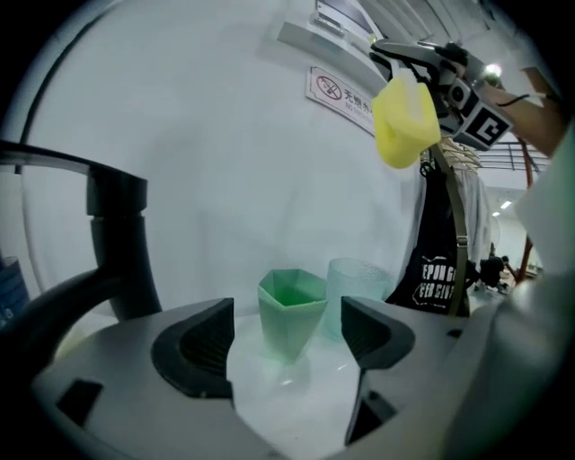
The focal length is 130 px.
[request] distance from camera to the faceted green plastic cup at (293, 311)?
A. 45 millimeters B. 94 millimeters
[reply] B
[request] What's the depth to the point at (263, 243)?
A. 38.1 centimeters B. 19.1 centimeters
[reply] B
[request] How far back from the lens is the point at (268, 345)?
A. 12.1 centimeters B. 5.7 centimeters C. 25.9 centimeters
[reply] A
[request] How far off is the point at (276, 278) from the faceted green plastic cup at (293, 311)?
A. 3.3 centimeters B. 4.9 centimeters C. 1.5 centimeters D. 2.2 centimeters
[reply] B
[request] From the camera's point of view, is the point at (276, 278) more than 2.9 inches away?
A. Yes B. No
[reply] A
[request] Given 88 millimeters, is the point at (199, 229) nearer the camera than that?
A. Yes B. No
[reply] B
